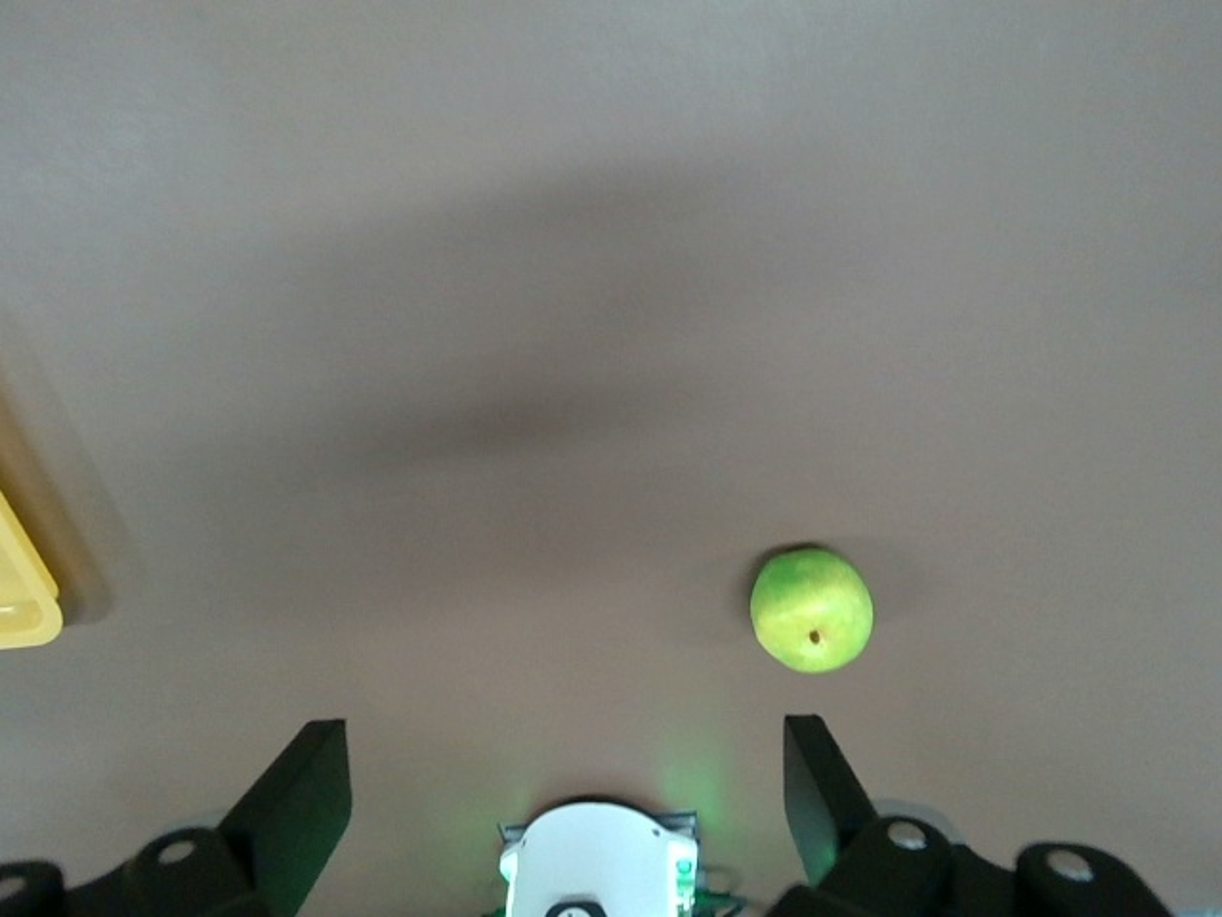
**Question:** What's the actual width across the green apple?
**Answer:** Roughly 8.0 cm

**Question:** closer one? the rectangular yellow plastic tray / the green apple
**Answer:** The green apple

